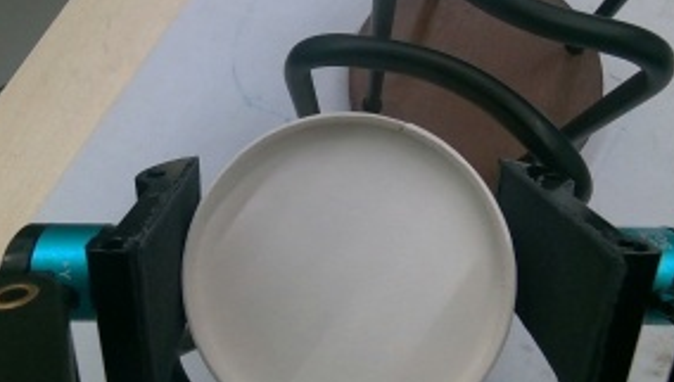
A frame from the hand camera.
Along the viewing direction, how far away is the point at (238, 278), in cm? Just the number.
9.0

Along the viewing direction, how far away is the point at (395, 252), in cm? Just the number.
9.1

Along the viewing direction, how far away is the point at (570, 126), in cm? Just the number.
15.2

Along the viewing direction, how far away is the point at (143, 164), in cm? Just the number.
23.3

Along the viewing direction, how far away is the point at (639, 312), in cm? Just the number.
7.6

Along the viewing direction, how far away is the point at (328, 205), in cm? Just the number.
9.2

